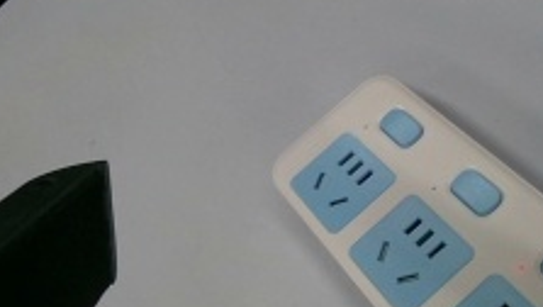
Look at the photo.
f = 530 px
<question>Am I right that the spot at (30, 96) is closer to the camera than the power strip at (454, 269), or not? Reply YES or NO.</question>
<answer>NO</answer>
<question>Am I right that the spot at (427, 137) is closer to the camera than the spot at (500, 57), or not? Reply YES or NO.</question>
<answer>YES</answer>
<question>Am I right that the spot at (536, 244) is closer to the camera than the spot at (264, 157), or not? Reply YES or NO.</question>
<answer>YES</answer>
